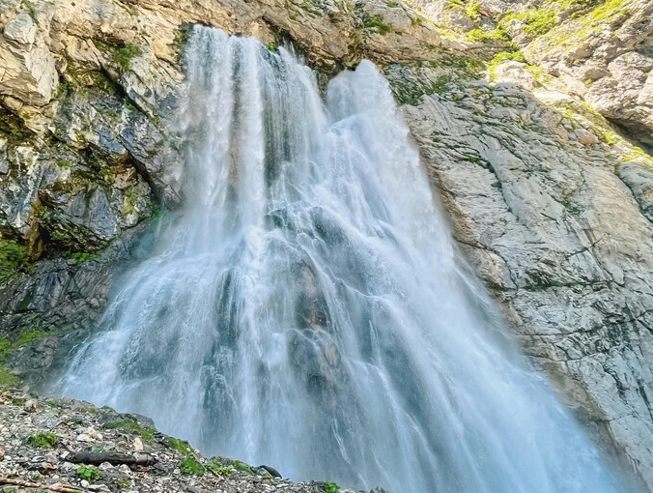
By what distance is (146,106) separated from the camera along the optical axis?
14.0 m

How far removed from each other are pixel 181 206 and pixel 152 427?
29.3 ft

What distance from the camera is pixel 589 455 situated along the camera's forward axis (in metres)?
12.6

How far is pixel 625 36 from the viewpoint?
1973 centimetres

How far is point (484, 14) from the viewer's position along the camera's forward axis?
25.3 meters

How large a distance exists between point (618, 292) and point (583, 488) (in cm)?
579

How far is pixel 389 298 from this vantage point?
544 inches

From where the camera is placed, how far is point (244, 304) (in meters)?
12.0

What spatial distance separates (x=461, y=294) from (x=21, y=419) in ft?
41.6

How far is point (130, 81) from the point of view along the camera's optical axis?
13729mm

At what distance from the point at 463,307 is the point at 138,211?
36.2ft

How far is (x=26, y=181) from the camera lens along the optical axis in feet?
38.4

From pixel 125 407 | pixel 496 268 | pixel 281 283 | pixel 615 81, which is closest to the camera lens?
pixel 125 407

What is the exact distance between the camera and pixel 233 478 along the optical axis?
5892 mm

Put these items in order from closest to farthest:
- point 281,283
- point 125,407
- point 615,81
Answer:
point 125,407 → point 281,283 → point 615,81

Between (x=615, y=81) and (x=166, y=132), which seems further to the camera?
(x=615, y=81)

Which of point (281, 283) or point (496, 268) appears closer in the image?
point (281, 283)

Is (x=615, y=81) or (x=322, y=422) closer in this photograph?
(x=322, y=422)

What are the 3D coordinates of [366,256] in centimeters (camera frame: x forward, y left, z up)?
(1456, -115, -23)

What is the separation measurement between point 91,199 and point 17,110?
10.7ft

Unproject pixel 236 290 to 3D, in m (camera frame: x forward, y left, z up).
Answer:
(12.24, 2.62, -1.16)

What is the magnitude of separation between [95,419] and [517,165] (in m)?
16.0

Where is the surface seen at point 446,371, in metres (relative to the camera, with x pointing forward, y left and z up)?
(12.85, -3.11, -3.29)
